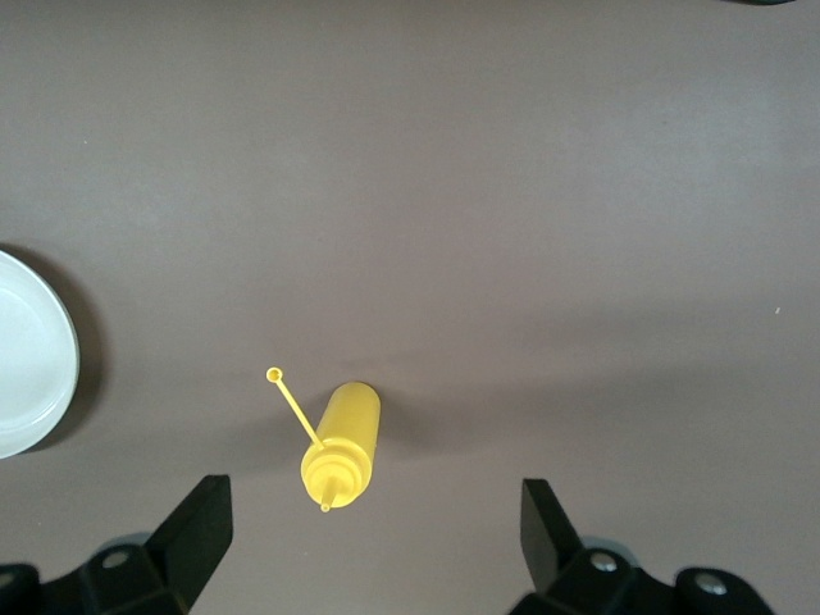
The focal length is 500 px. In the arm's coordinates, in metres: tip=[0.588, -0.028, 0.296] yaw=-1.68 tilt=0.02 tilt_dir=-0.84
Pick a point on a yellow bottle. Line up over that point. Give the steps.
Yellow bottle: at (345, 445)
Where the gripper would land: (394, 342)
Gap right in the image ≈ -0.031 m
Gap up in the image ≈ -0.048 m
Image right, in the arm's axes = (cos(yaw), sin(yaw)) = (cos(-1.68), sin(-1.68)) = (-0.109, -0.994)
Image up, in the arm's axes = (-sin(yaw), cos(yaw)) = (0.994, -0.109)
Move = gap right × image right + gap up × image up = -0.031 × (-0.109, -0.994) + (-0.048) × (0.994, -0.109) = (-0.044, 0.036) m
New position = tip + move = (0.588, -0.028) + (-0.044, 0.036) = (0.544, 0.008) m
Length of the move = √((-0.044)² + 0.036²) = 0.057 m
Lined up already (within 0.02 m)? 0.057 ≥ 0.02, so no
